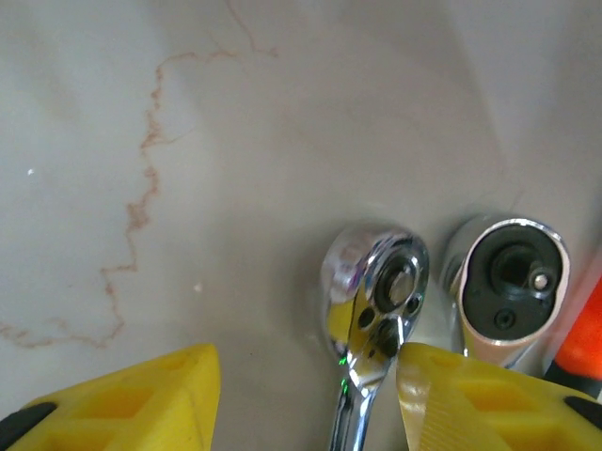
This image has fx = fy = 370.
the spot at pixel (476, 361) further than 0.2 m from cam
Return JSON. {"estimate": false}
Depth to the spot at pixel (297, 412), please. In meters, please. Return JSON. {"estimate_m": 0.114}
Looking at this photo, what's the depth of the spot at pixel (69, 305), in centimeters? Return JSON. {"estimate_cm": 11.1}
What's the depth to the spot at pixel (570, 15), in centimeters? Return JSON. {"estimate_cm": 8.6}
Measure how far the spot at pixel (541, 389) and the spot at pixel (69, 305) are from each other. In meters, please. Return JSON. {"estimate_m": 0.122}
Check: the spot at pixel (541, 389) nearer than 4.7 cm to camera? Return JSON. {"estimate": false}
